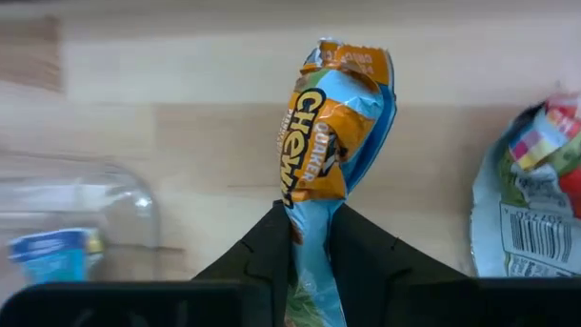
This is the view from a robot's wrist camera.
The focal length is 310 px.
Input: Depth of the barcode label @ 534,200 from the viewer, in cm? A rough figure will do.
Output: 10 cm
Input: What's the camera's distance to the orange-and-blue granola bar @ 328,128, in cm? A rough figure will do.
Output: 8 cm
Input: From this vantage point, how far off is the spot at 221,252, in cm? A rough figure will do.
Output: 15 cm
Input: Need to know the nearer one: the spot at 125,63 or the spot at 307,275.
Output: the spot at 307,275
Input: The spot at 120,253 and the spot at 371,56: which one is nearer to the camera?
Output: the spot at 371,56
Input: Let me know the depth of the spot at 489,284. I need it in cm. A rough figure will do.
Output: 4 cm
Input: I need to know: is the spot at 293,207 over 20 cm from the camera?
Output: no
